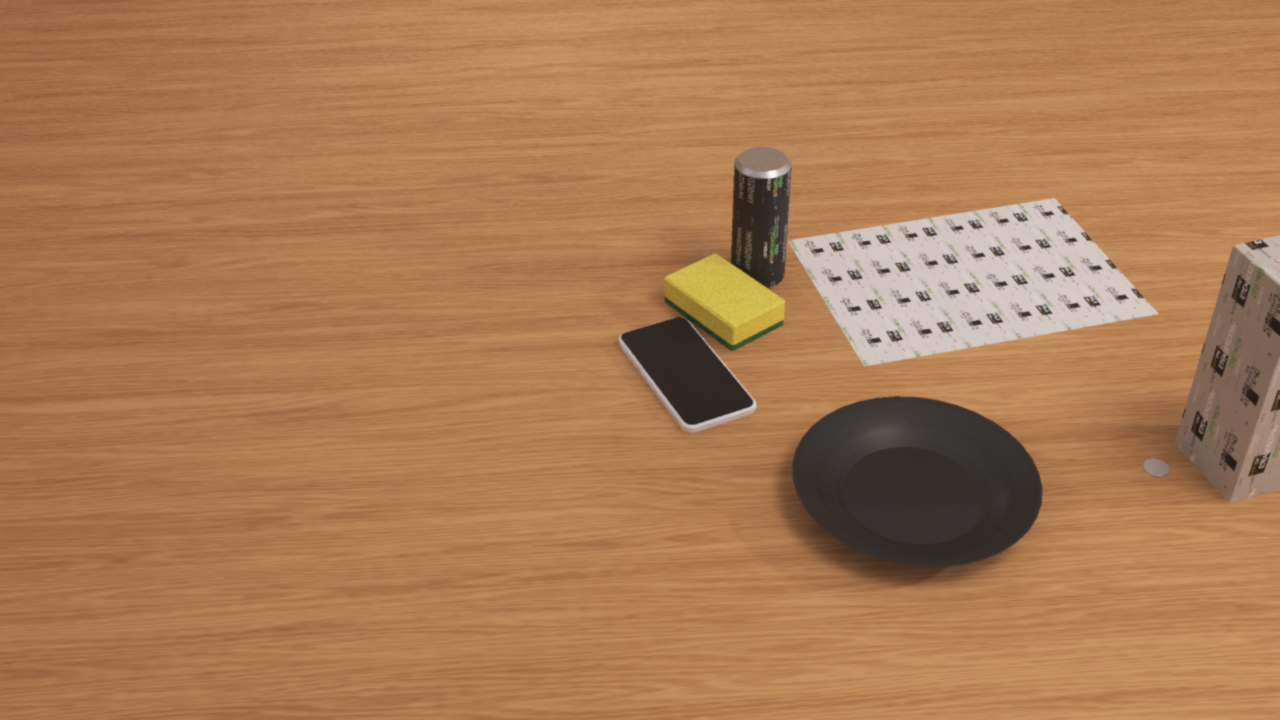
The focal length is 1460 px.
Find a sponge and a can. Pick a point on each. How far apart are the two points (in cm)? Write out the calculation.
Sponge: pixel (724, 301), depth ≈ 135.2 cm
Can: pixel (761, 214), depth ≈ 135.5 cm
Difference in the image plane ≈ 8.8 cm
Depth difference = 135.5 − 135.2 = 0.3 cm
Total distance = √(difference in the image plane² + depth difference²) = √(8.8² + 0.3²) = 8.8 cm
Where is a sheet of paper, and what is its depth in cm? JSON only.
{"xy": [966, 281], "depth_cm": 142.3}
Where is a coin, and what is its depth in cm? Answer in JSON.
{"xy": [1156, 468], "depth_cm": 121.1}
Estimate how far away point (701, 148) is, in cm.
162.5
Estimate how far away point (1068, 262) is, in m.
1.447
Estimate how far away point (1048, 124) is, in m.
1.659
